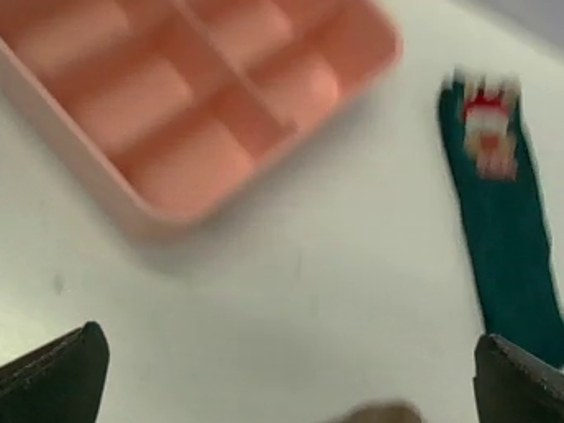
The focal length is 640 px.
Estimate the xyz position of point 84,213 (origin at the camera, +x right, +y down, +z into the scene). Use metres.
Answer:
(-0.135, 0.002, 0.449)

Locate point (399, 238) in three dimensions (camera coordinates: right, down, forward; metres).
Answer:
(0.097, 0.023, 0.528)

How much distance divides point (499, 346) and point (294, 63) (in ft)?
1.374

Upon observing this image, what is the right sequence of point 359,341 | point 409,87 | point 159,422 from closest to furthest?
point 159,422, point 359,341, point 409,87

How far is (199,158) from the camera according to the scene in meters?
0.484

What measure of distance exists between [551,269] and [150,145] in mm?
368

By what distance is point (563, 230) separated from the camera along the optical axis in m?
0.593

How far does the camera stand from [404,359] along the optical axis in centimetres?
48.8

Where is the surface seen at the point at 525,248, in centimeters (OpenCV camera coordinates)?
(21.6, 3.3, 55.7)

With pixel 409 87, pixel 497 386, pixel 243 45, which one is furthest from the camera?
pixel 409 87

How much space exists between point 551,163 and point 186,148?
1.186 ft

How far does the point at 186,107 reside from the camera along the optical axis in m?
0.453

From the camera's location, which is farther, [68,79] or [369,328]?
[369,328]

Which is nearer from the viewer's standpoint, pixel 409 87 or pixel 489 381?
pixel 489 381

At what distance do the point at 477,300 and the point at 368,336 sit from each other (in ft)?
0.366

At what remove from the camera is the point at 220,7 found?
19.92 inches

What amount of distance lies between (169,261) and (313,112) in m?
0.178

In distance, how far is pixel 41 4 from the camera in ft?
1.491

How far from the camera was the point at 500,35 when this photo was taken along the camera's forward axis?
2.094 ft

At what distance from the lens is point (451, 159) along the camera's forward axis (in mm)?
570

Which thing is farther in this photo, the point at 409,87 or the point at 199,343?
the point at 409,87

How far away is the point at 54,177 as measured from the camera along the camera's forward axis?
17.77 inches

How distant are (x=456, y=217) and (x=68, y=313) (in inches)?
12.89
